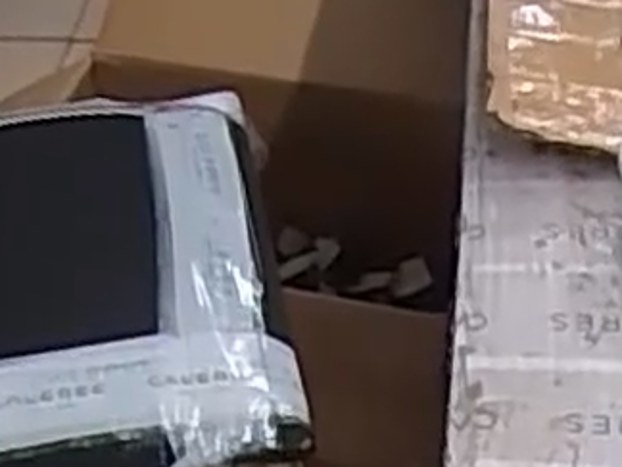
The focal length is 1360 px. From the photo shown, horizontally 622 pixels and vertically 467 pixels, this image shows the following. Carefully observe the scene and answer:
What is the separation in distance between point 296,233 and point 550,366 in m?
1.09

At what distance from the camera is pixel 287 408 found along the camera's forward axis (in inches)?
31.93

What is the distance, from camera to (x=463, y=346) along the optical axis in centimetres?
56.1

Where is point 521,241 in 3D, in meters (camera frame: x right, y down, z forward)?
(0.093, 0.003, 0.604)

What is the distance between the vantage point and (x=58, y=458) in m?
0.79

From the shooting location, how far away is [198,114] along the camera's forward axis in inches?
39.83

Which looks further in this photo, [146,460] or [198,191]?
[198,191]

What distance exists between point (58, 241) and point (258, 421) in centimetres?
29.4

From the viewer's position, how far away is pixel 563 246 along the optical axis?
1.972 feet

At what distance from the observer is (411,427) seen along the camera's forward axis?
125.2 cm

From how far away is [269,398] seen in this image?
0.81 metres

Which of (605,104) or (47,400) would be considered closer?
(605,104)

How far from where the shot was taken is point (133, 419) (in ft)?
2.63

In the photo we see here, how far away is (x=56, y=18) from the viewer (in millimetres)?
2084

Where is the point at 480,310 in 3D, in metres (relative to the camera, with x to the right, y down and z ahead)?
(0.071, 0.032, 0.574)

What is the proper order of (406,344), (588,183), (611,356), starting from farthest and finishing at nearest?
(406,344) > (588,183) > (611,356)

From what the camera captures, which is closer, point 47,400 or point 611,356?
point 611,356

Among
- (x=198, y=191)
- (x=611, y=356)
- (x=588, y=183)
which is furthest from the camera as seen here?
(x=198, y=191)

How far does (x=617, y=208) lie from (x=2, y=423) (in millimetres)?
391

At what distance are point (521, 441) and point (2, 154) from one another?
612 millimetres

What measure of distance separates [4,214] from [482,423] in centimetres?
58.8

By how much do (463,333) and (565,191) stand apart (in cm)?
9.7

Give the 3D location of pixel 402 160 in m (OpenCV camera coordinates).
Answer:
(0.102, -0.082, 1.535)
